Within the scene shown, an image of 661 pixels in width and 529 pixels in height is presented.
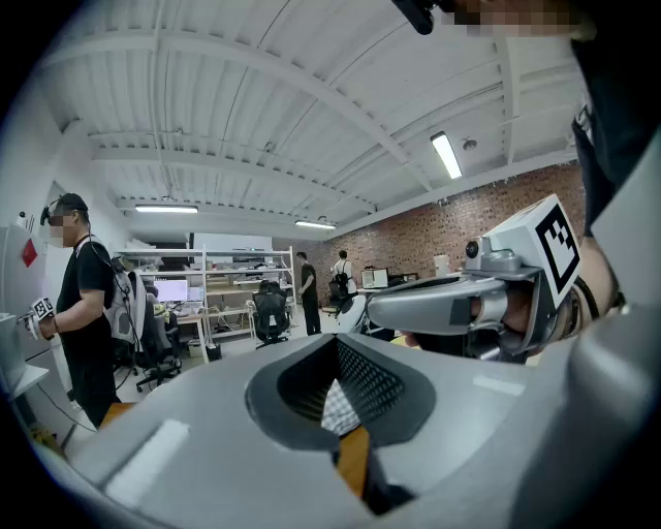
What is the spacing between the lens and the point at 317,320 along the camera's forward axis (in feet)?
9.188
